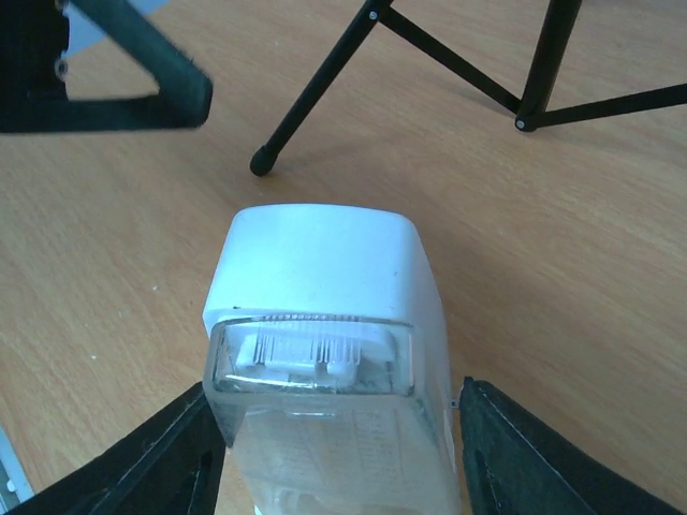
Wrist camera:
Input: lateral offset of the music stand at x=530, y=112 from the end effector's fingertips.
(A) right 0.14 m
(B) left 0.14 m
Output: (A)
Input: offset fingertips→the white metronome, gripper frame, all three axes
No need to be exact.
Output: Left 0.00 m, up 0.02 m and back 0.01 m
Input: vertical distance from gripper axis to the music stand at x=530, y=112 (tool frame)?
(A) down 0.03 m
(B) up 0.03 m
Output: (B)
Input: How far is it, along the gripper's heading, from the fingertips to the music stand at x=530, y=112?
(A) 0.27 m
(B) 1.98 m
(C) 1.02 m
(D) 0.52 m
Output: (A)
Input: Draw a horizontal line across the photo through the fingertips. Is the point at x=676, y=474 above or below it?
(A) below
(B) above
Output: (A)
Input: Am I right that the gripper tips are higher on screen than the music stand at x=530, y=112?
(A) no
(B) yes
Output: (A)
